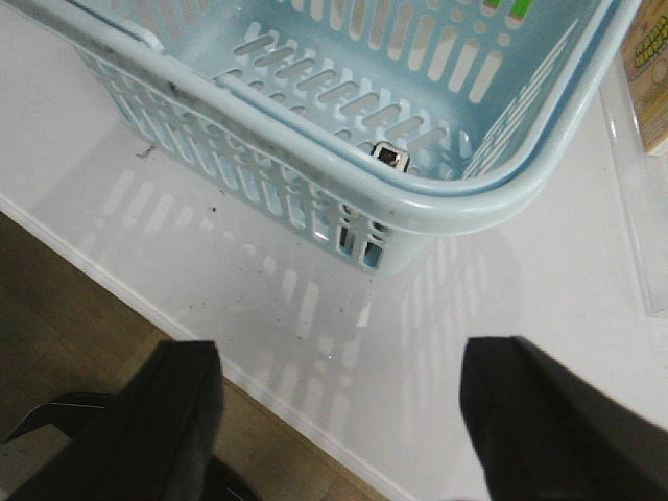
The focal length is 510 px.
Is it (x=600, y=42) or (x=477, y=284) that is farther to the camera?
(x=477, y=284)

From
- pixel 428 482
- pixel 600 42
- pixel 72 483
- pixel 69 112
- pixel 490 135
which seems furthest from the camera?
pixel 69 112

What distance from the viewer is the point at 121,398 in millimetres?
88

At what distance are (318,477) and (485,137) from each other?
2.837 ft

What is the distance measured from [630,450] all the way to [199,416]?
0.218 ft

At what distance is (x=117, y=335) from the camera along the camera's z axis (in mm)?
1145

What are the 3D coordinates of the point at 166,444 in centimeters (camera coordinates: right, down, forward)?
(-2.4, 3.0, 7.7)

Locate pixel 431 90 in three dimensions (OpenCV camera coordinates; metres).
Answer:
(0.084, -0.124, 0.431)

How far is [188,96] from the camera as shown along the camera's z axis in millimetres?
222

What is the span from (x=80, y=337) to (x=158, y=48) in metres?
1.069

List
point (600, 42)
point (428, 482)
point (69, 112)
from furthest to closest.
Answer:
point (69, 112), point (428, 482), point (600, 42)

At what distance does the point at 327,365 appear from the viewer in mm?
361

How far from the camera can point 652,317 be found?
1.272 feet

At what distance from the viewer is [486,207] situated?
0.205 metres

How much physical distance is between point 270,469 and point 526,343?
1054mm

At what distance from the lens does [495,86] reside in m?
0.387

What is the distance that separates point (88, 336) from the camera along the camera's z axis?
3.741 ft

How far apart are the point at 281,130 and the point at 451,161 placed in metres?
0.243

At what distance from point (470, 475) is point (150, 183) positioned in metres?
0.313

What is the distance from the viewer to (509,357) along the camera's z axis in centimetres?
9.9

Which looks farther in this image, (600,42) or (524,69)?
(524,69)

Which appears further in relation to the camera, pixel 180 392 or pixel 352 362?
pixel 352 362

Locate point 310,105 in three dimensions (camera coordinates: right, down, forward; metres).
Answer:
(-0.017, -0.112, 0.434)
